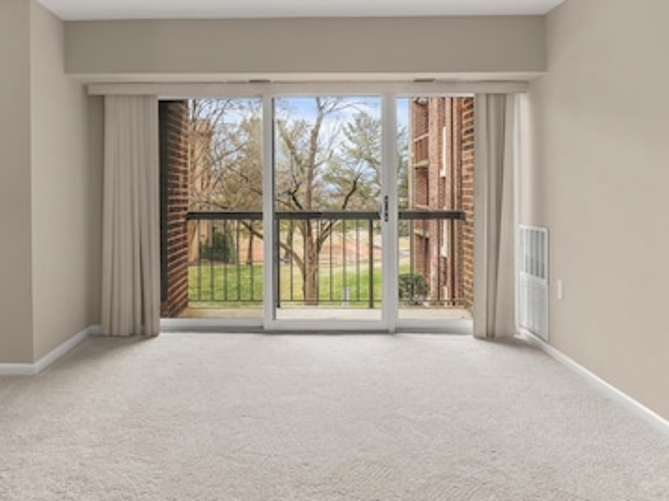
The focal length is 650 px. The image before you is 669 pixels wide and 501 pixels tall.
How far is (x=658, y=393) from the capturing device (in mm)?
3304

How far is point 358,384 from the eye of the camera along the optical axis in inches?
154

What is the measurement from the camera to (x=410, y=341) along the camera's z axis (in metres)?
4.94

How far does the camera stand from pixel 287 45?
14.4 feet

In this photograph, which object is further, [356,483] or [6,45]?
[6,45]

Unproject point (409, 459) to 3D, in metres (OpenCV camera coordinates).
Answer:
(0.30, 0.87, 2.88)

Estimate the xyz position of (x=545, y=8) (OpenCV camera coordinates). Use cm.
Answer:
(139, -162, 432)

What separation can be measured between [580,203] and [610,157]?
470mm

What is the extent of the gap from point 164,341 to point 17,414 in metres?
1.61

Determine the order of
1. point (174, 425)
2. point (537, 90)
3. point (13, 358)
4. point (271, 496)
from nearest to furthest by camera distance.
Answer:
1. point (271, 496)
2. point (174, 425)
3. point (13, 358)
4. point (537, 90)

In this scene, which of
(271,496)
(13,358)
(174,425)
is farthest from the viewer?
(13,358)

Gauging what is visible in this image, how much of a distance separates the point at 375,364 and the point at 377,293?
3.70 ft

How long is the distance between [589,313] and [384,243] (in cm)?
164

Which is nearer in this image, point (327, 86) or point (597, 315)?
point (597, 315)

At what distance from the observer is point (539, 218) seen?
15.5 ft

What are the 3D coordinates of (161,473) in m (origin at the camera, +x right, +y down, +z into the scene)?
(-0.70, 0.89, 2.64)

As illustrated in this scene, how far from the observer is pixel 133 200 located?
4.85 metres

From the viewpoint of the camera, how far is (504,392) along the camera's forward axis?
3818 millimetres

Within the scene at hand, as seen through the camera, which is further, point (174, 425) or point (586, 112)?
point (586, 112)

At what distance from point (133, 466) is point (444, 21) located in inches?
135

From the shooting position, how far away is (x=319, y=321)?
17.0 ft

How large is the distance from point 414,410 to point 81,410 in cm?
172

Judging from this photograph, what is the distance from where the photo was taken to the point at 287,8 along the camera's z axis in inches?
162
